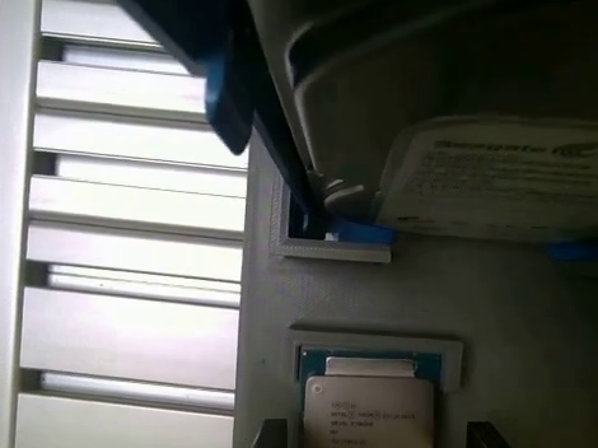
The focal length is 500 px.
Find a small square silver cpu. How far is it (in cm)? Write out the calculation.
Location: (368, 425)
Edge pixels: (305, 433), (433, 435)
Apparent size = √((433 − 305)² + (435 − 433)²) = 128 px
Physical size ≈ 4.1 cm
Distance from the camera = focal length × physical size ÷ apparent size = 500 × 4.1 ÷ 128 = 16.0 cm
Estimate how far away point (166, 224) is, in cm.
17.9
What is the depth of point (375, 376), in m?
0.162
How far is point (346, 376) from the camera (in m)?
0.161
